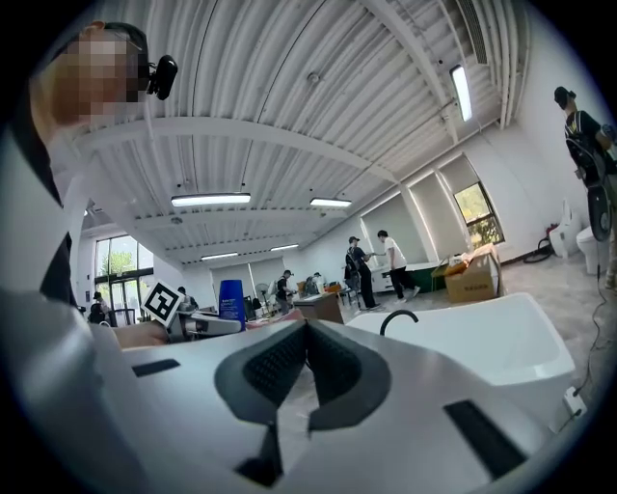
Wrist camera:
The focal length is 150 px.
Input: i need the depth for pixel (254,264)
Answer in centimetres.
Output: 518.3 centimetres, roughly.
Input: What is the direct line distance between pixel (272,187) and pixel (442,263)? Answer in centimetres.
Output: I get 380.1 centimetres.
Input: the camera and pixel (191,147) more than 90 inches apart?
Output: no
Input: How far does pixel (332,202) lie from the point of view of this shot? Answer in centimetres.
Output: Roughly 314.4 centimetres from the viewpoint.
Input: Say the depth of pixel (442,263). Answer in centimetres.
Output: Roughly 241.6 centimetres from the viewpoint.
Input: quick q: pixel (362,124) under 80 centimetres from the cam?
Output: no
